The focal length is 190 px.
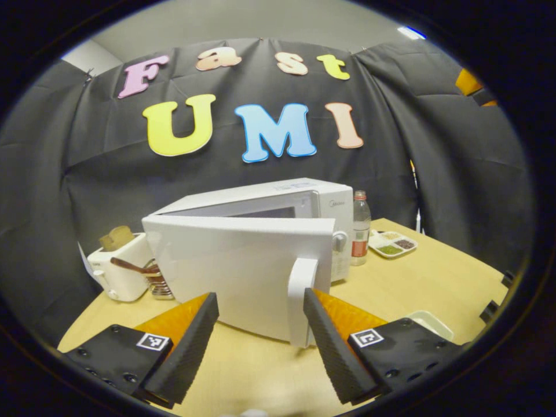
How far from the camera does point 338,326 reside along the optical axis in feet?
0.278

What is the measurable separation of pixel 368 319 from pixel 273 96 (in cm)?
100.9

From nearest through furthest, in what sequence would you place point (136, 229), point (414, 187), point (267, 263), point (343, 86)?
point (267, 263) → point (136, 229) → point (343, 86) → point (414, 187)

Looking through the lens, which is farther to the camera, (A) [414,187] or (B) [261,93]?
(A) [414,187]

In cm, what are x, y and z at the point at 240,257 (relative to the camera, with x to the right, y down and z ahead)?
(-4.1, 6.2, 19.6)

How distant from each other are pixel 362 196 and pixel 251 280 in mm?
396

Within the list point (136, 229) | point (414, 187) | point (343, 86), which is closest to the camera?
point (136, 229)

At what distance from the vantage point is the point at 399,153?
0.956 meters

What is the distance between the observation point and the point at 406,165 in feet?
3.201

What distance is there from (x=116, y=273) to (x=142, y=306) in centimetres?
13.2

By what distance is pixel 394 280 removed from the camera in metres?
0.403

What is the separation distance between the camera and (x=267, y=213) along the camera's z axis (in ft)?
1.185

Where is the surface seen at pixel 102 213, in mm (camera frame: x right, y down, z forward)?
(-803, 22, 569)

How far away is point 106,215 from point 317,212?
88.9cm

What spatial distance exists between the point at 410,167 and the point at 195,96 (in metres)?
1.355

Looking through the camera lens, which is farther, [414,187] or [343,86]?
[414,187]

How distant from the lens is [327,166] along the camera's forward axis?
0.890 metres

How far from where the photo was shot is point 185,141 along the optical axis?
2.250 ft

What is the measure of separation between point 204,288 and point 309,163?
2.559ft

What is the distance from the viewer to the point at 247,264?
19.6 centimetres

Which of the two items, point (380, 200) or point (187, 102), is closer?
point (187, 102)

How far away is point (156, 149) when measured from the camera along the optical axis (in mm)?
642

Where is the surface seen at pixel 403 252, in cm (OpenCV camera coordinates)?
(43.6, 16.5, 50.9)
